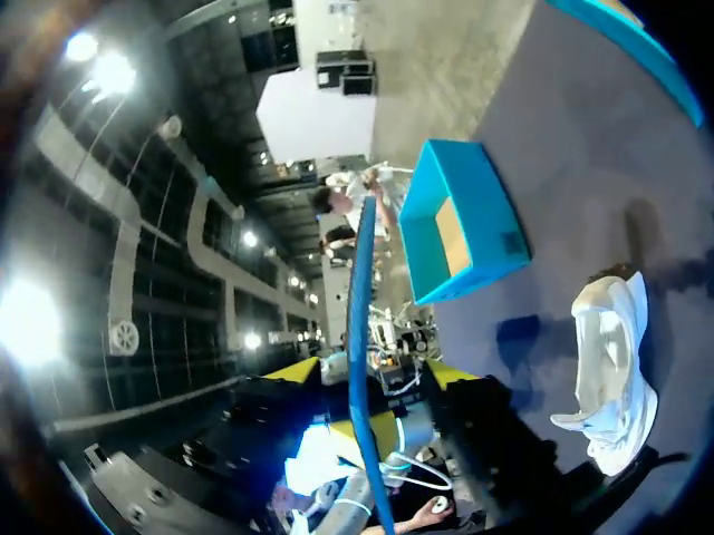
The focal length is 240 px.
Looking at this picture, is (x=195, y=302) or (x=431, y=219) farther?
(x=195, y=302)

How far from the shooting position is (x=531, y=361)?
1.232ft

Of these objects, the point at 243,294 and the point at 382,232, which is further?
the point at 243,294

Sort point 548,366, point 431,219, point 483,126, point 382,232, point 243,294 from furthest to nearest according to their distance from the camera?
1. point 243,294
2. point 382,232
3. point 431,219
4. point 483,126
5. point 548,366

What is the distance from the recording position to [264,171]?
20.976 feet

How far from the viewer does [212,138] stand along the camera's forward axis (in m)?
4.817

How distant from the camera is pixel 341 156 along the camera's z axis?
6285 mm

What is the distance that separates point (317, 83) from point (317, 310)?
6716 millimetres

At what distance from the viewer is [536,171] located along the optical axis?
31.2 cm

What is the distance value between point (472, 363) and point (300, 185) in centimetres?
749.4

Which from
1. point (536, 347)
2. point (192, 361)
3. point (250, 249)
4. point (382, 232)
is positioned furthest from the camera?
point (250, 249)

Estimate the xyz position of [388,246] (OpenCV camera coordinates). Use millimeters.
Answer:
(346, -588, 5041)

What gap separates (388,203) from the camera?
67.96 inches

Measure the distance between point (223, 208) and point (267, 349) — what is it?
15.197ft

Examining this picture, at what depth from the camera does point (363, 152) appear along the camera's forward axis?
5826 mm

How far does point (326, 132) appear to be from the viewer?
16.608 feet

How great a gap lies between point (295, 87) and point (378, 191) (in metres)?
4.653

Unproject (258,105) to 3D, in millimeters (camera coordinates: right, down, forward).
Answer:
(-2982, -4403, 4404)

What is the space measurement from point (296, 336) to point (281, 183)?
5.122 m

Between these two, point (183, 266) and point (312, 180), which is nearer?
point (183, 266)

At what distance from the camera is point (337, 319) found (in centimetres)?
719.8

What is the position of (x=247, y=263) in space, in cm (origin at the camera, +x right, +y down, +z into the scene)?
(-403.8, -33.9, 679.7)

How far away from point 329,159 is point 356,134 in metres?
1.385
